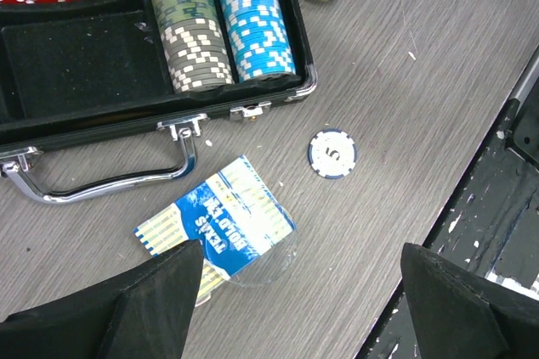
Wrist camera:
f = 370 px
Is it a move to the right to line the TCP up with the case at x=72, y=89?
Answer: no
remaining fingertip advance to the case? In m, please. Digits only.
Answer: 0.138
